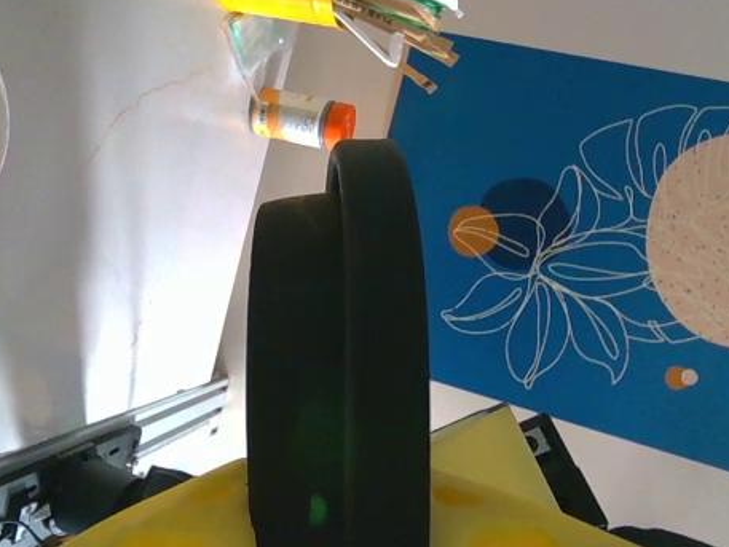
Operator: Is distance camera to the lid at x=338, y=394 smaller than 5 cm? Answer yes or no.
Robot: no
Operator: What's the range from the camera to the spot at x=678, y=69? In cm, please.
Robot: 71.4 cm
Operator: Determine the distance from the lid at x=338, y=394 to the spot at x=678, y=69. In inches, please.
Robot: 30.3 in
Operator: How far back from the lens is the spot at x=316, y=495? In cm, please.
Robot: 7.2 cm
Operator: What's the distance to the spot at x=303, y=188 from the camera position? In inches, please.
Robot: 31.5 in
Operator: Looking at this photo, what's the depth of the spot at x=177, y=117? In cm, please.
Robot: 55.0 cm
